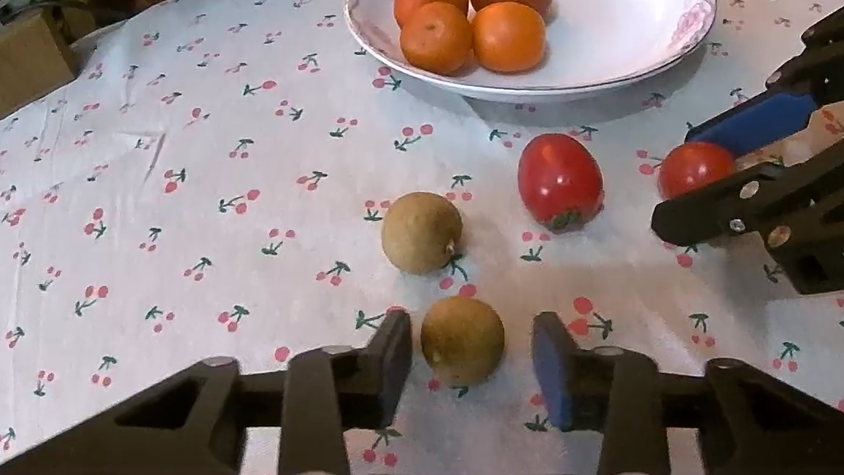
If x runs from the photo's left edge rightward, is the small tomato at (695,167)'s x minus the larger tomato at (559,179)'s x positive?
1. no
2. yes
2
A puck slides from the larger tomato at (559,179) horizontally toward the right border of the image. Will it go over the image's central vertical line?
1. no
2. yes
1
